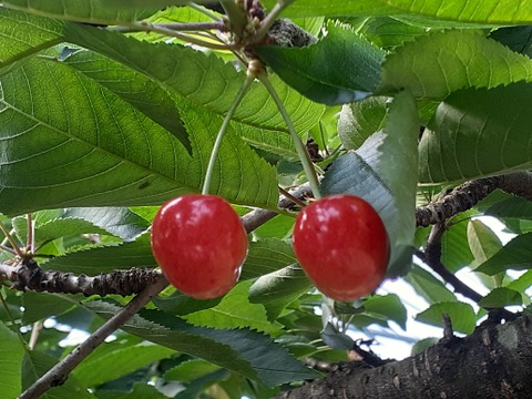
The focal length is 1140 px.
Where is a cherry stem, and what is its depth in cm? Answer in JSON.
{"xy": [294, 139], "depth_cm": 29.0}
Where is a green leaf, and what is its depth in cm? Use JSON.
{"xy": [201, 80], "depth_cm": 31.8}
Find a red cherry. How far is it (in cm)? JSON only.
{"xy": [200, 245], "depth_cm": 26.0}
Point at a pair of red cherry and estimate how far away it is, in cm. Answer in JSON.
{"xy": [316, 242], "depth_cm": 25.4}
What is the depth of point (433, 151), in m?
0.318
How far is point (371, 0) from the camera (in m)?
0.294
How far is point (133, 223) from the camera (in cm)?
42.6
